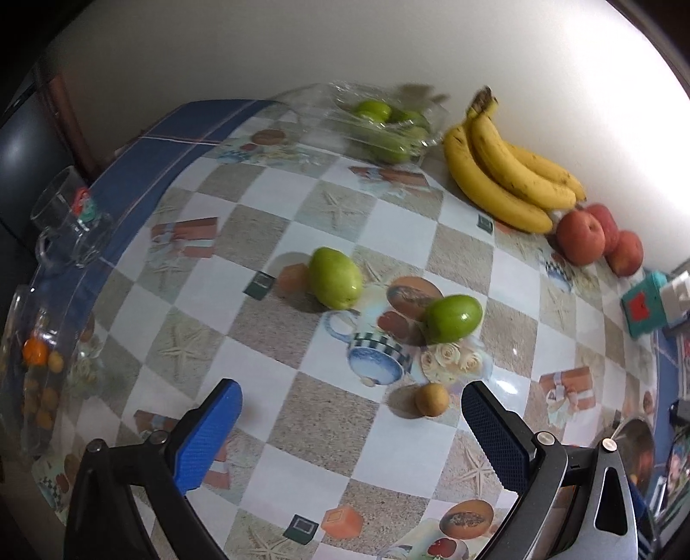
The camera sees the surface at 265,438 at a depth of 17 cm.
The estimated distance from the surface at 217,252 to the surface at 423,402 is 22 cm.
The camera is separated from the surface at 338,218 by 25 cm.
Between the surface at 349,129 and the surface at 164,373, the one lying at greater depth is the surface at 349,129.
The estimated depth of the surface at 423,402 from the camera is 17 cm.
